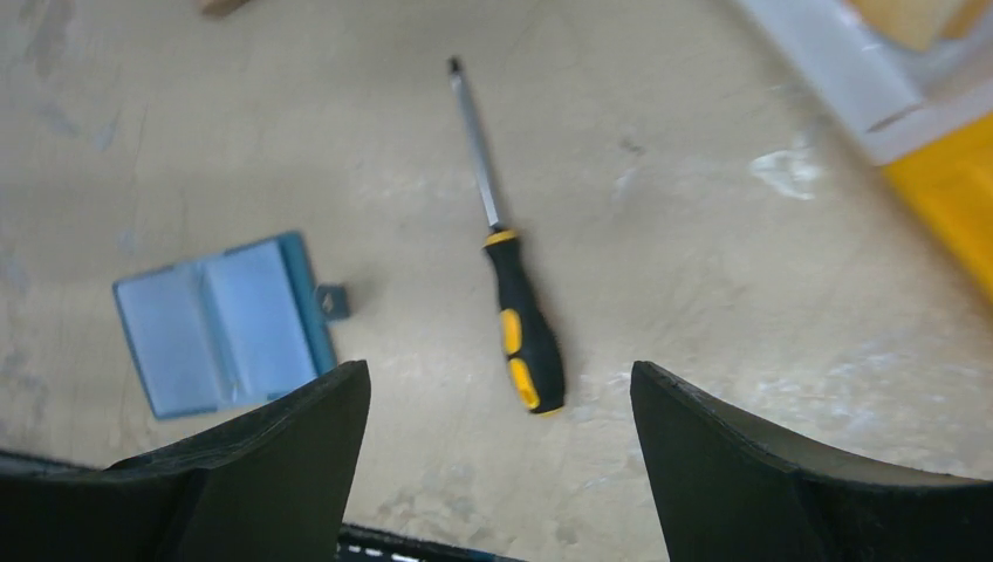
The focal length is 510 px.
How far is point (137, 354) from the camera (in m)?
0.355
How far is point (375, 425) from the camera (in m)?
0.329
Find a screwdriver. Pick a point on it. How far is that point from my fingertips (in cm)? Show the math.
Where the fingertips would meet: at (499, 378), depth ~ 14.8 cm
Screwdriver: at (528, 342), depth ~ 26.8 cm
Ahead = object depth - fingertip depth = 26.8 - 14.8 = 12.0 cm
Right of the fingertips ~ 1.4 cm
Down from the fingertips ~ 0.2 cm
Total distance = sqrt(ahead**2 + right**2 + down**2) = sqrt(12.0**2 + 1.4**2 + 0.2**2) = 12.1 cm
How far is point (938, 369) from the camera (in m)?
0.252
